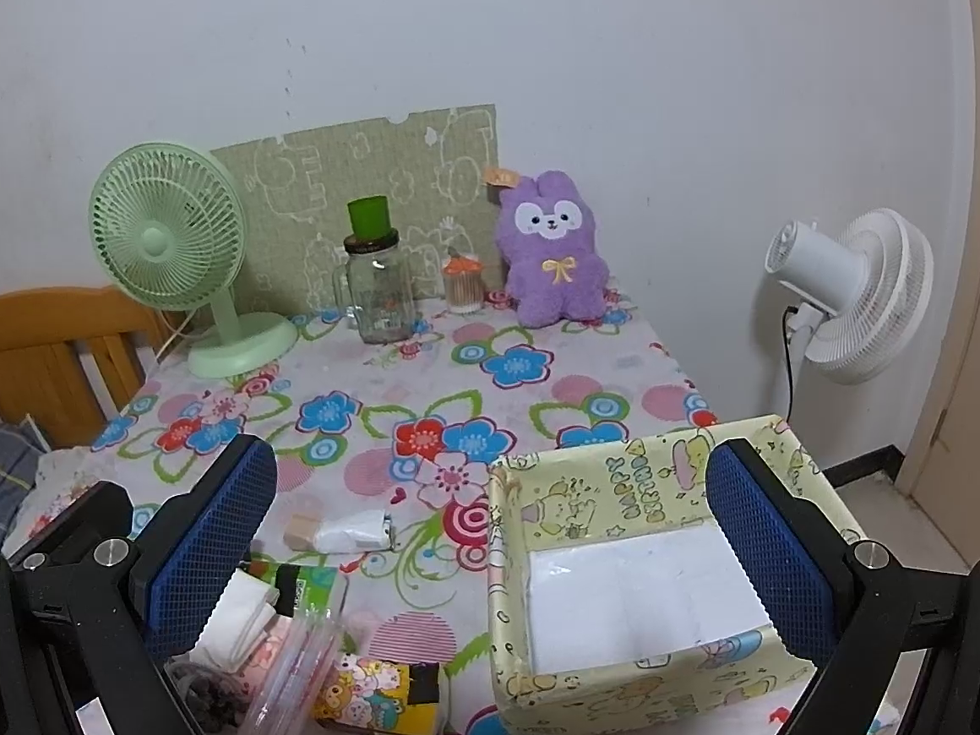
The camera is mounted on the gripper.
Query: The rabbit seen at (555, 251) width?
Options: 7 cm | 13 cm
Result: 13 cm
Query: quick check: the box seen at (655, 501) or the rabbit seen at (555, 251) closer to cam?
Options: the rabbit | the box
Result: the box
